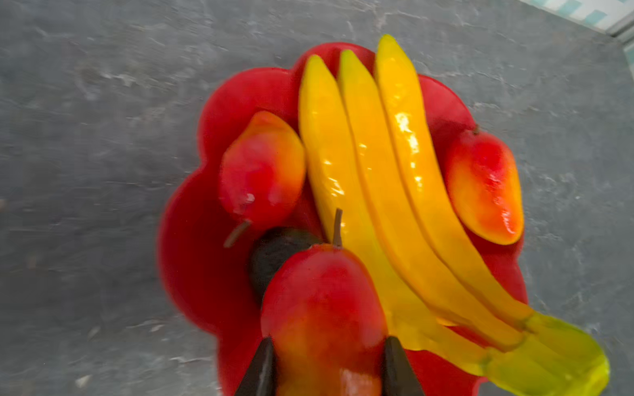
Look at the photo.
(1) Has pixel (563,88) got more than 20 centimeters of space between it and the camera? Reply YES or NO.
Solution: YES.
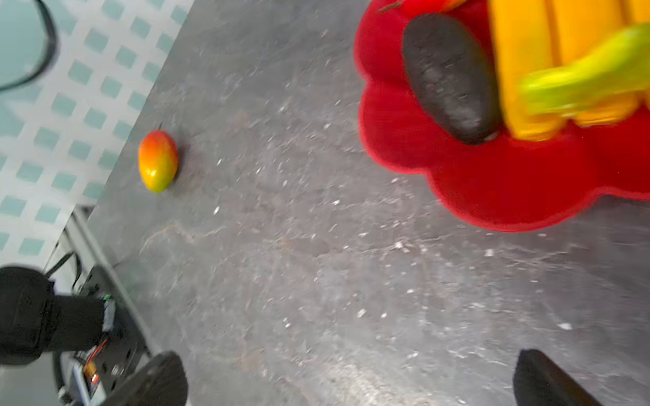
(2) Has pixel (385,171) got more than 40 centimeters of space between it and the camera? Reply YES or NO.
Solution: NO.
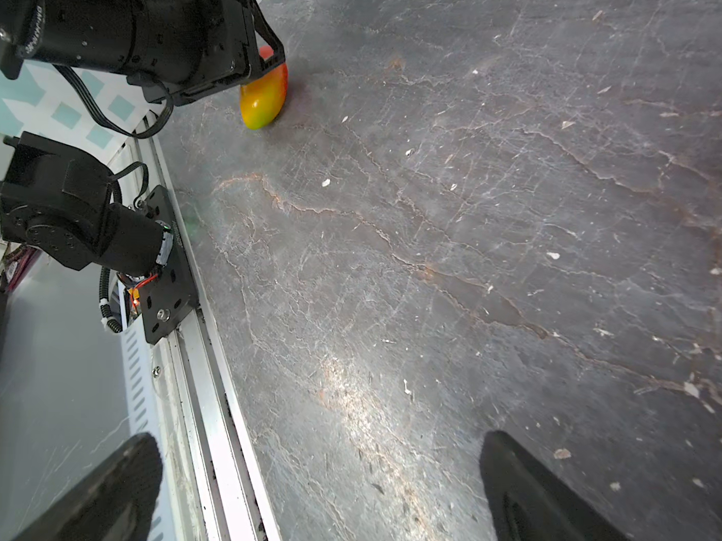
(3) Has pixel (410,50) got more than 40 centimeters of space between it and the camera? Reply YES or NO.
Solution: NO.
